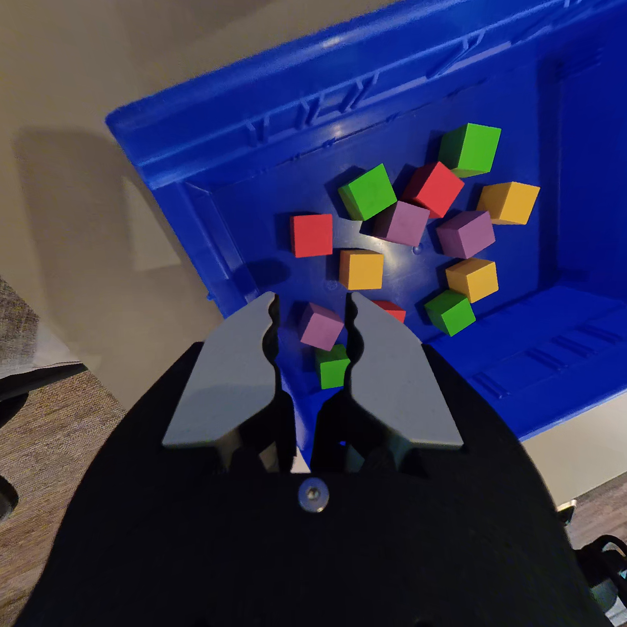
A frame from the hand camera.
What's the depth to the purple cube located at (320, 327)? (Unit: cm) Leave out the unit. 19.3
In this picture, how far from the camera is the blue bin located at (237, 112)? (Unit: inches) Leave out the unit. 3.6
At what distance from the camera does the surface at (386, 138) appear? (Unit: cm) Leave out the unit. 18.0
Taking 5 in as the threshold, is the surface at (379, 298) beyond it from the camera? yes
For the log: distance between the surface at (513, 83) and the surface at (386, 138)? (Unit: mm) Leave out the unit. 98
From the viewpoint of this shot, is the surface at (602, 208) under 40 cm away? yes
